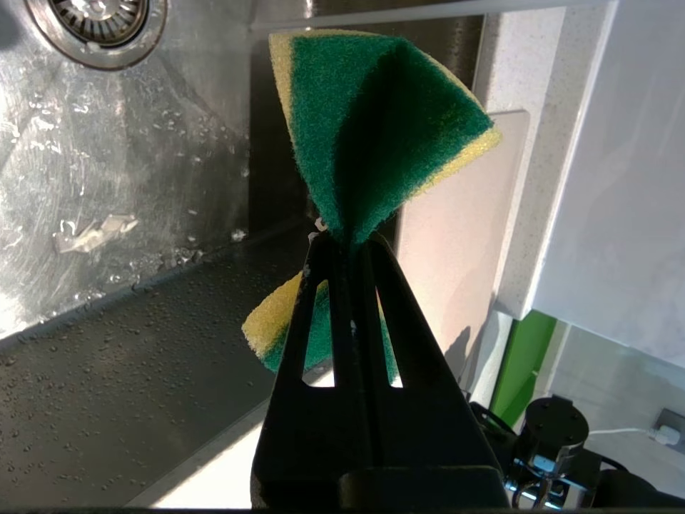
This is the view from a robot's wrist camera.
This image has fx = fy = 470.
**How much larger is the depth of the spot at (618, 218) than that of the spot at (170, 263) (centimetres)? Leave out the unit.**
9.4

**How far from the camera would you say the spot at (534, 52) is (centimetres)? Leave out the unit.**
48.3

**camera to the spot at (85, 160) distance pls
Report lengths in centimetres. Leave out the unit.**
38.2

**What's the camera's distance to the spot at (472, 199) (centimetres)? Leave out the unit.**
48.2

**How far away from the viewer does the spot at (79, 195) sit (centimetres)? Leave out the unit.**
38.5

**Let me know the depth of the spot at (87, 440). Report lengths in centimetres. Leave out the unit.**
30.7

**how far is it the spot at (87, 440) to the spot at (85, 160)
Report lengths in centimetres. Leave out the unit.**
22.6

